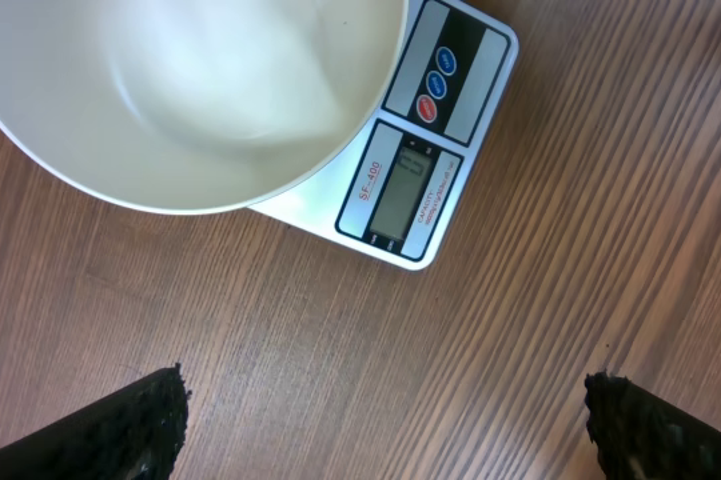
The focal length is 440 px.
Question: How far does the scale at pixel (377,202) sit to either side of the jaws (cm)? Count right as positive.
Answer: -1.2

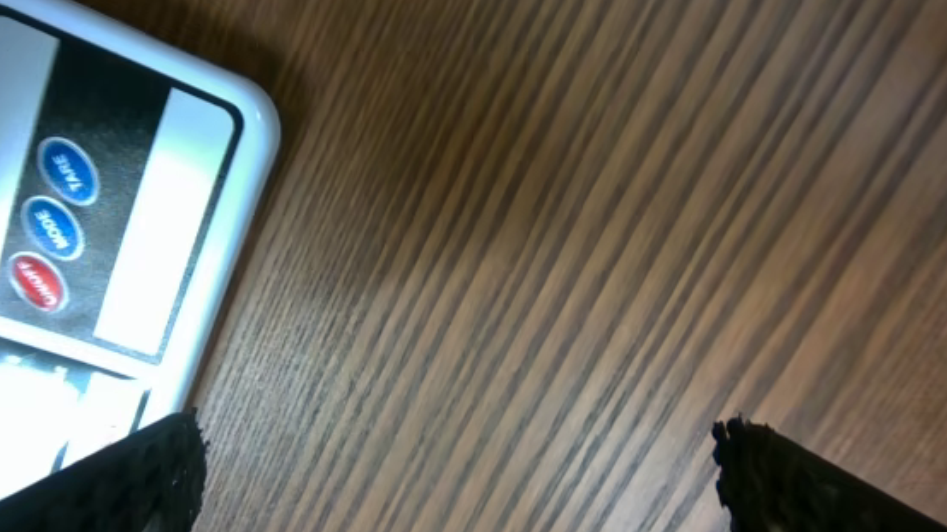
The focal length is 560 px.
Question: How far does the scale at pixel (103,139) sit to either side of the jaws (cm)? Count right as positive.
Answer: -8.2

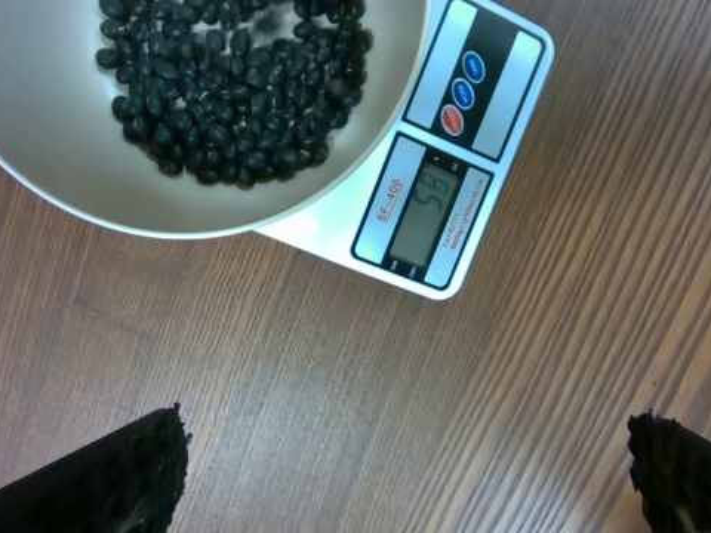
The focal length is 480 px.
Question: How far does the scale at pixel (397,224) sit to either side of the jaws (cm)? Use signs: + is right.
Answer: -1.2

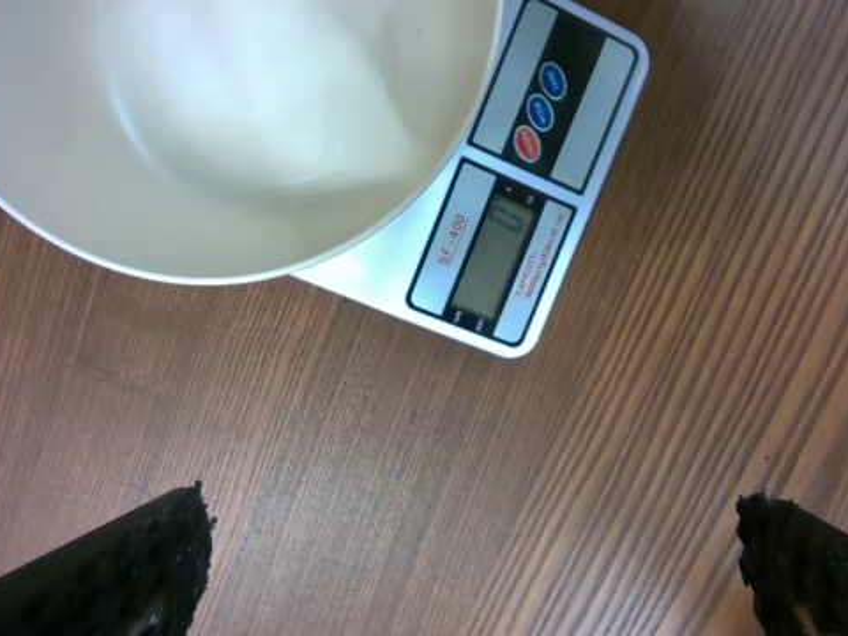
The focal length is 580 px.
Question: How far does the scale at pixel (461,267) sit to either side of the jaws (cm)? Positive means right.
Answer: -1.2

